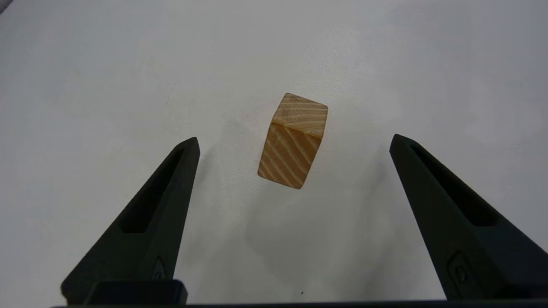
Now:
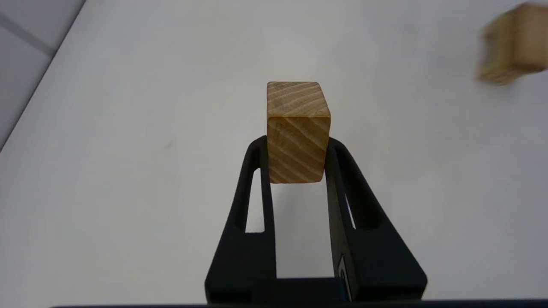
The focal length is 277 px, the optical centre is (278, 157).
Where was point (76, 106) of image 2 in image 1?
out of view
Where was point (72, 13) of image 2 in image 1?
out of view
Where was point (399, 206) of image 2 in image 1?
out of view
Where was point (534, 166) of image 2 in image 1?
out of view
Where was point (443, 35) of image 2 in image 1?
out of view
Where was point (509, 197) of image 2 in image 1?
out of view
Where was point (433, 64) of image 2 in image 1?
out of view
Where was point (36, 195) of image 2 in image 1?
out of view
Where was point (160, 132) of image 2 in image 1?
out of view
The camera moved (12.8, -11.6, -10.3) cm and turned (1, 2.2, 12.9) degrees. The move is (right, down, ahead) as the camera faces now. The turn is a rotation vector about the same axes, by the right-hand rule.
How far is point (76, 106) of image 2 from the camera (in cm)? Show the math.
In image 1: out of view, so can't triangulate
Depth ≈ 28.0 cm
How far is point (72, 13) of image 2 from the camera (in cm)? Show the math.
In image 1: out of view, so can't triangulate
Depth ≈ 29.1 cm
